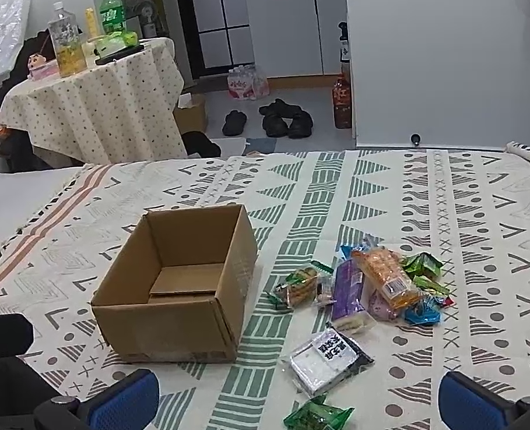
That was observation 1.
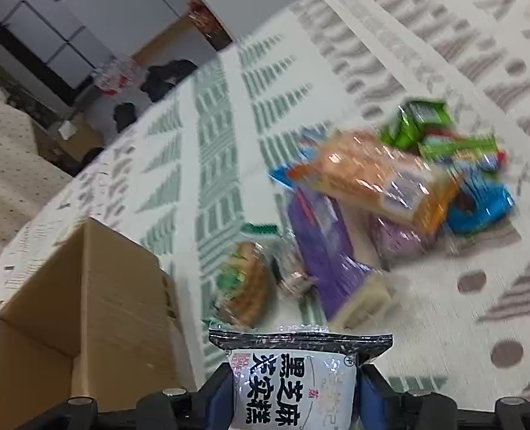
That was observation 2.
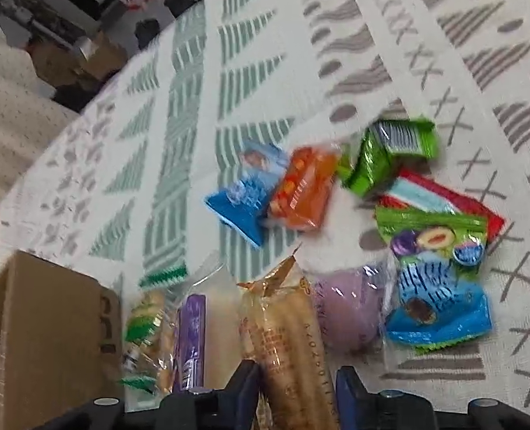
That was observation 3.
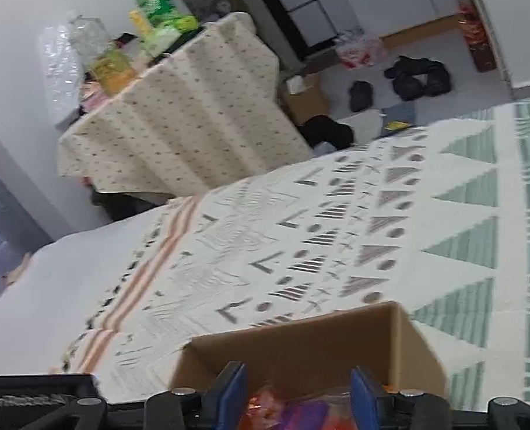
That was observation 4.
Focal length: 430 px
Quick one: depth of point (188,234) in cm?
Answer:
72.5
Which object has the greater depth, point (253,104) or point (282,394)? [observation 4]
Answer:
point (253,104)
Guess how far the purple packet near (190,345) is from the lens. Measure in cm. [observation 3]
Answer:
18.8
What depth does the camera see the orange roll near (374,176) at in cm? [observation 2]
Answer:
23.6
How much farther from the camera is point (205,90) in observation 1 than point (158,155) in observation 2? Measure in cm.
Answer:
269.8
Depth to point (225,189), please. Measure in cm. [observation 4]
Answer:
75.4
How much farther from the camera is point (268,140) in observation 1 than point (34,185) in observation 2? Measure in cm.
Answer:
125.1
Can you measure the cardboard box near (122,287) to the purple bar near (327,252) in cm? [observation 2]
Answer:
14.1
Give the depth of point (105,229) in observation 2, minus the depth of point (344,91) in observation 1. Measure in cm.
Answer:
-181.0
